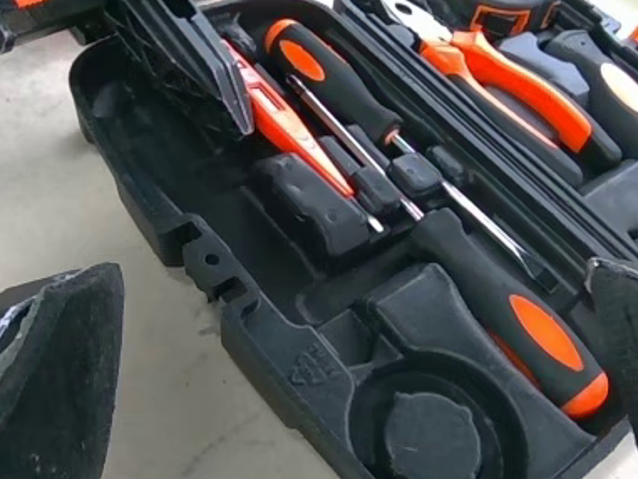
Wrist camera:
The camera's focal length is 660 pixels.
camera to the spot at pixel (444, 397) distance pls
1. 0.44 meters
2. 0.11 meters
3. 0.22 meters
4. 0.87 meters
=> 3
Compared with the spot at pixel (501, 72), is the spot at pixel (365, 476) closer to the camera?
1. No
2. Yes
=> 2
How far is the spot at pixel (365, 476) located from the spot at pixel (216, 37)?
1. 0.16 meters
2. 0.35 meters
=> 1
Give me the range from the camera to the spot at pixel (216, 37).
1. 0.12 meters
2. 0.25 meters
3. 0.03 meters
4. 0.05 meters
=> 2
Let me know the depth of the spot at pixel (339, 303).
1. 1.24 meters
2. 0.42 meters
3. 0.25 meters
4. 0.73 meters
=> 3
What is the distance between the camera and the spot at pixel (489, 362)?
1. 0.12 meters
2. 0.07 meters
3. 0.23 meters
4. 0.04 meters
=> 3
